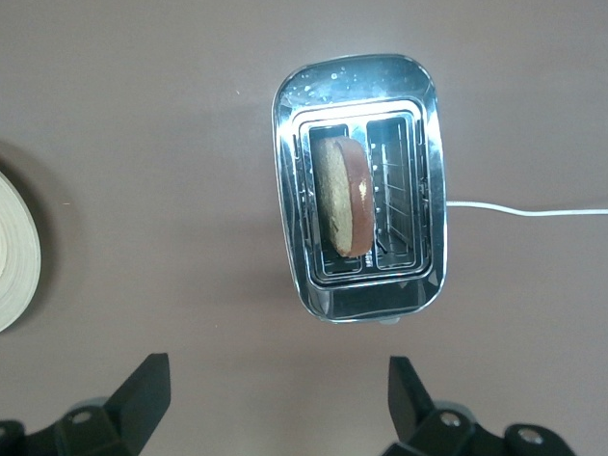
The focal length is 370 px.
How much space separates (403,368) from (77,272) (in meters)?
0.551

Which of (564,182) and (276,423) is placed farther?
(276,423)

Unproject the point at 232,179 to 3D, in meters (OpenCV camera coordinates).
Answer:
(-0.099, -0.067, 0.522)

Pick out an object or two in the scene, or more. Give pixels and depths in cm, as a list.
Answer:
- toaster (359, 79): 32.6 cm
- bread (343, 194): 31.0 cm

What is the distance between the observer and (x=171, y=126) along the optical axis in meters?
0.510

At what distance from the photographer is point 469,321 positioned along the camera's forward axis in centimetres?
56.0

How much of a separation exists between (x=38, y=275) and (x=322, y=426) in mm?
477

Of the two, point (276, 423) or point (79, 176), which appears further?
point (276, 423)

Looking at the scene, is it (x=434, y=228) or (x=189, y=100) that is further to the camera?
(x=189, y=100)

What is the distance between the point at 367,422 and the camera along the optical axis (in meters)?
0.590

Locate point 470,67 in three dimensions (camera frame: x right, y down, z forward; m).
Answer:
(0.225, -0.217, 0.497)

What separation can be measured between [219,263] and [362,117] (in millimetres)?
312

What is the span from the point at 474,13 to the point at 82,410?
58.2 centimetres

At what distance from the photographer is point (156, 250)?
1.768 ft

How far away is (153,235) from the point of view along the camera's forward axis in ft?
1.756

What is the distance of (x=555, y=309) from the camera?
1.826 feet

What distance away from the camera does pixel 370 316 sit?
36.6cm

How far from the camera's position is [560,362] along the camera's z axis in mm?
571
